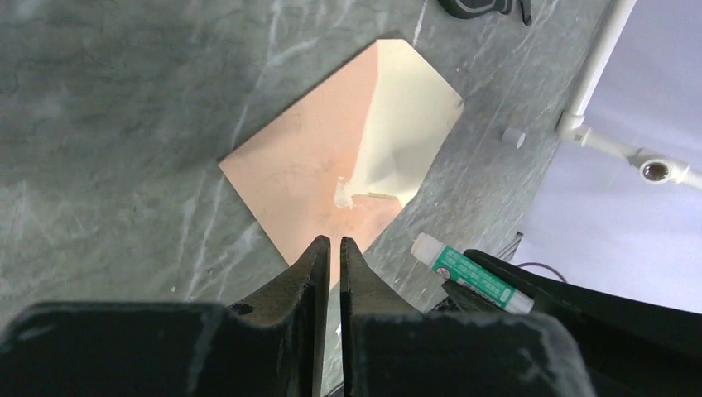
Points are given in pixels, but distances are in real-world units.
Prompt: How far do you reckon the spot at pixel (155, 85) is from the spot at pixel (209, 139)? Reply in plain English.
Response: approx 1.3 inches

Prompt: What's the depth of the spot at pixel (449, 198) in this frame? Reply in plain English.
Response: Looks like 15.8 inches.

Prompt: At what distance from the camera does the spot at pixel (155, 85) appear? Reply in plain English.
Response: Approximately 5.2 inches.

Prompt: Looking at this photo, what's the depth of the spot at pixel (37, 212)? Reply in plain English.
Response: Estimated at 4.9 inches.

Prompt: Distance from camera: which is greater, the spot at pixel (149, 279) or the spot at pixel (506, 21)? Reply in plain English.
Response: The spot at pixel (506, 21) lies farther out.

Prompt: Can you tell how far the spot at pixel (209, 139) is from the camera? Reply in plain English.
Response: It's roughly 6.2 inches from the lens.

Prompt: Work out how far the spot at pixel (258, 237) is from the camera's viewpoint. Reply in plain English.
Response: Estimated at 8.3 inches.

Prompt: Estimate, in the real 3D scene, the distance from the spot at pixel (258, 237) to the spot at pixel (37, 212). Reply in plain English.
Response: It's about 4.1 inches.

